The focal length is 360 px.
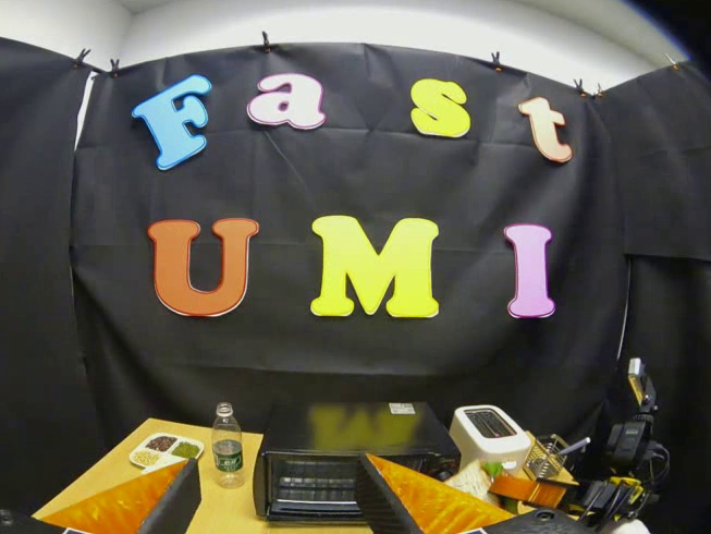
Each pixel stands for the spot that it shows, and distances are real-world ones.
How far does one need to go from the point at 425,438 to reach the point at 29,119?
1.302m

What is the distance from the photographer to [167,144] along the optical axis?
85.8 centimetres

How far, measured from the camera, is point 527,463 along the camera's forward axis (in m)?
0.627

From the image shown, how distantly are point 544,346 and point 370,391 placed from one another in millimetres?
551

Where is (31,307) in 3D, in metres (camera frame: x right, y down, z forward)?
(-0.825, 0.086, 0.599)

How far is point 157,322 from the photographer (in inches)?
32.35

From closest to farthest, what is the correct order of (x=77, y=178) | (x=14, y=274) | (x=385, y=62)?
1. (x=14, y=274)
2. (x=77, y=178)
3. (x=385, y=62)

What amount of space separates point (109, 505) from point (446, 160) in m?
1.048

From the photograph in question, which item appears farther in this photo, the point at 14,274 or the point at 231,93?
the point at 231,93

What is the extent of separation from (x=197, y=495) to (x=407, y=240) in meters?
0.871

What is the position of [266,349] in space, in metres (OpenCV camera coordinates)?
(-0.229, 0.242, 0.856)

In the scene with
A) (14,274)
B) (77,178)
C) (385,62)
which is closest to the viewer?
(14,274)

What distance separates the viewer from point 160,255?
0.843 meters

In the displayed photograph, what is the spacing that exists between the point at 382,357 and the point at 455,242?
0.405 metres

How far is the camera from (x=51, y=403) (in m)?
0.606

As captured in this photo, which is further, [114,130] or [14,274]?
[114,130]

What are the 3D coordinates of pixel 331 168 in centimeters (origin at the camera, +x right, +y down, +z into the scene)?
(-5.5, -30.7, 91.9)

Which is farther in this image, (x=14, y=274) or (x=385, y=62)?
(x=385, y=62)

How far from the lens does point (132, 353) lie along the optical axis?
31.60 inches

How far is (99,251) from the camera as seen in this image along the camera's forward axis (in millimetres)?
789

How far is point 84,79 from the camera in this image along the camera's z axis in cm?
72.5

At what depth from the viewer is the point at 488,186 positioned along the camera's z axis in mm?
929

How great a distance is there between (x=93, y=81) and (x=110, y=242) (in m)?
0.718
